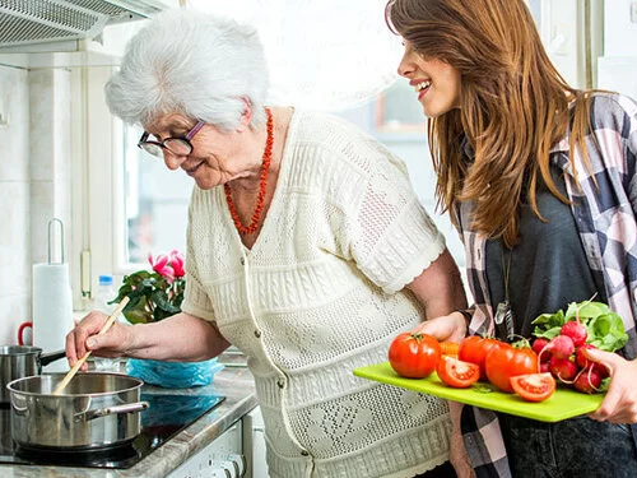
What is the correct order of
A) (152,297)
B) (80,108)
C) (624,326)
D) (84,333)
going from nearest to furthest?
(624,326)
(84,333)
(152,297)
(80,108)

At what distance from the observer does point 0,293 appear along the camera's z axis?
2.48 metres

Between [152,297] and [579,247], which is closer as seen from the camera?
[579,247]

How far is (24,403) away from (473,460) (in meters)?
0.72

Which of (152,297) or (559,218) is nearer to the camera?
(559,218)

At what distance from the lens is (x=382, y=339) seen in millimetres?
1699

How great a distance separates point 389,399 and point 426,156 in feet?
3.32

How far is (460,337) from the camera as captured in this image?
1.62m

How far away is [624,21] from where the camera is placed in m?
2.26

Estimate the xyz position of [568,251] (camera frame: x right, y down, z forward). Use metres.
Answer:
(0.35, 0.02, 1.44)

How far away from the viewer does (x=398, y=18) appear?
1.52 metres

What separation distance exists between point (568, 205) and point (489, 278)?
18 cm

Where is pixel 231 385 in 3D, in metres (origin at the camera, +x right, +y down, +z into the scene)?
(-0.19, 0.32, 2.25)

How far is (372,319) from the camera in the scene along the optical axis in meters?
1.69

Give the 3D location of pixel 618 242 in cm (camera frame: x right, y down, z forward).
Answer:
(41, 1, 141)

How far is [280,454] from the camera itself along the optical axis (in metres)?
1.80

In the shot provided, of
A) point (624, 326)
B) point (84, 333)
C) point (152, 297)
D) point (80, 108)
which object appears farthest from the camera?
point (80, 108)

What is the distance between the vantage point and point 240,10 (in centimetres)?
252

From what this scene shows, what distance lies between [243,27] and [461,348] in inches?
25.0

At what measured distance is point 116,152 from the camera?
2774 mm

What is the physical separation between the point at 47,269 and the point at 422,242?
1121mm

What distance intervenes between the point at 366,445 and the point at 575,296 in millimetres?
463
